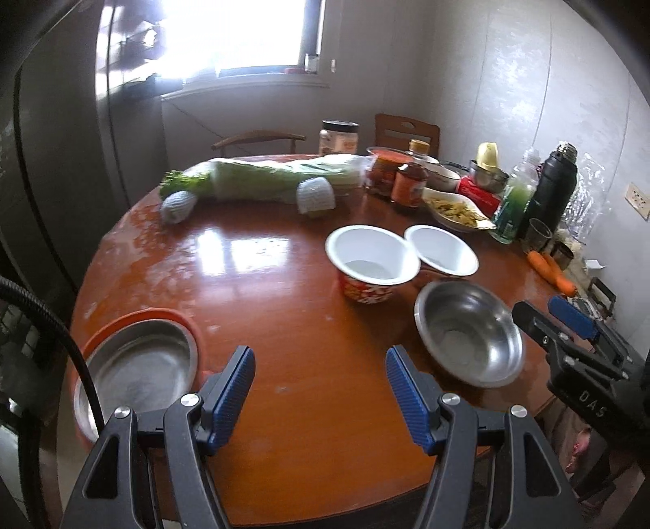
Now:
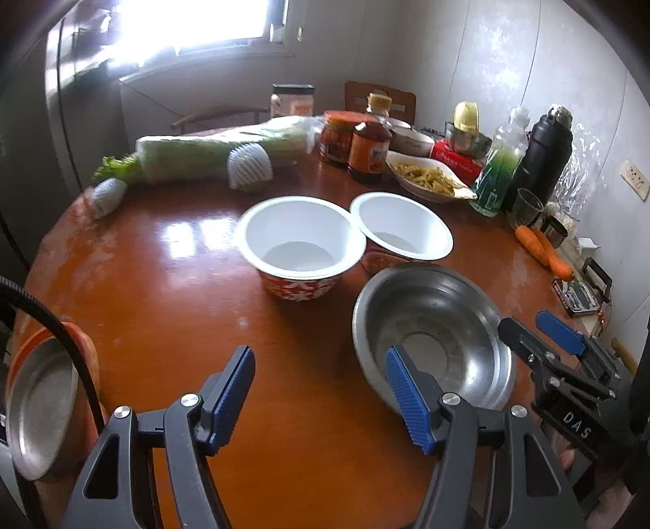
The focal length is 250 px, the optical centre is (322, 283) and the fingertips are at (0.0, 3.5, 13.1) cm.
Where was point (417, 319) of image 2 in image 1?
[452, 319]
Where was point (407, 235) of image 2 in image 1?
[444, 257]
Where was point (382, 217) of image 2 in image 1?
[426, 244]
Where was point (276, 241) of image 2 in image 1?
[347, 259]
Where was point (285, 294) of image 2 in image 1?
[361, 297]
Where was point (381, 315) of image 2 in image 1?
[429, 314]
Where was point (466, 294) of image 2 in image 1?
[489, 302]
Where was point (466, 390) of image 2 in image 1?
[490, 371]
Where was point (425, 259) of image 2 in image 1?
[458, 275]
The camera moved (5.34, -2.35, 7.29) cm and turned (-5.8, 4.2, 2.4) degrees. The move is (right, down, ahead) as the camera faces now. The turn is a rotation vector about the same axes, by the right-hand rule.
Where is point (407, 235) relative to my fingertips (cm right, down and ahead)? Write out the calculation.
Match in image 1: (444, 257)
Lens distortion: too large to triangulate
Depth by eye ≈ 28.2 cm
Right of the camera ≈ 10.1 cm
Down from the camera ≈ -5.7 cm
Offset = (right, down, depth) - fingertips = (10.1, -5.7, 28.2) - (0.0, 3.5, 13.1) = (10.1, -9.2, 15.1) cm
Between the fingers? no
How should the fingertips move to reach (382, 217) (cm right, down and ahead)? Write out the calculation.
Match in image 1: (426, 244)
Lens distortion: too large to triangulate
Depth by eye ≈ 27.7 cm
Right of the camera ≈ 6.9 cm
Down from the camera ≈ -7.7 cm
Offset = (right, down, depth) - fingertips = (6.9, -7.7, 27.7) - (0.0, 3.5, 13.1) = (6.9, -11.2, 14.6) cm
Between the fingers? no
